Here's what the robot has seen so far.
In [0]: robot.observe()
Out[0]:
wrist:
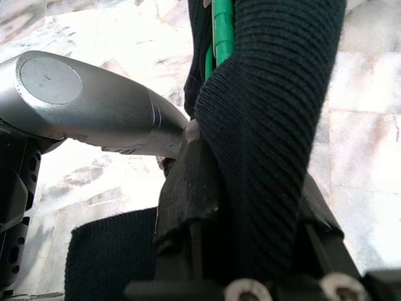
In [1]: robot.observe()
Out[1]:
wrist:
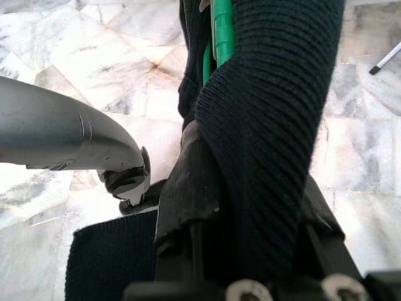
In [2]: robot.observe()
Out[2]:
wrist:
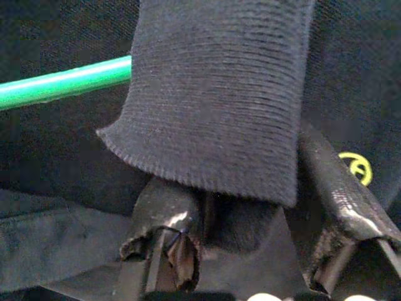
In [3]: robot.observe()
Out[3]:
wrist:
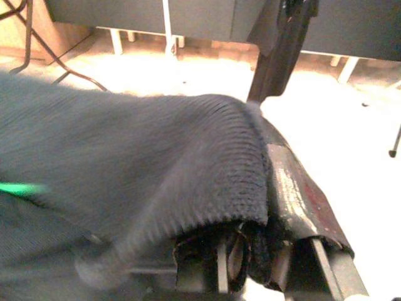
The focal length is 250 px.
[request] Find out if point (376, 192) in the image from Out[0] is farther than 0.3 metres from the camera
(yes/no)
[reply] yes
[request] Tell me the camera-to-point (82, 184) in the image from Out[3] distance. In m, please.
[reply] 0.072
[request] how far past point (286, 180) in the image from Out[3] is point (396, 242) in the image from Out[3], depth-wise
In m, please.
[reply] 0.739
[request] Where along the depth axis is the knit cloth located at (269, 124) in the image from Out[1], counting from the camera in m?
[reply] 0.080
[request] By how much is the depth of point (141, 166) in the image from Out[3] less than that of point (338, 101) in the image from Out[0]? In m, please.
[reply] 0.784
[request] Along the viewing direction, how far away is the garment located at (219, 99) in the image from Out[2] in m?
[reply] 0.058
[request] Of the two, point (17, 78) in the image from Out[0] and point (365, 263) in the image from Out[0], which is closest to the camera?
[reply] point (17, 78) in the image from Out[0]
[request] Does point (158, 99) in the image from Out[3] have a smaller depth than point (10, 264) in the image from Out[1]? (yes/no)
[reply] yes
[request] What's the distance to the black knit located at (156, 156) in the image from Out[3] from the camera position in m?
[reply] 0.066
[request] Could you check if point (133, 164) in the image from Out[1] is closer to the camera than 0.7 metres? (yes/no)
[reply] yes
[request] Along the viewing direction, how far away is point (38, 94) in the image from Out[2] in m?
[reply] 0.077
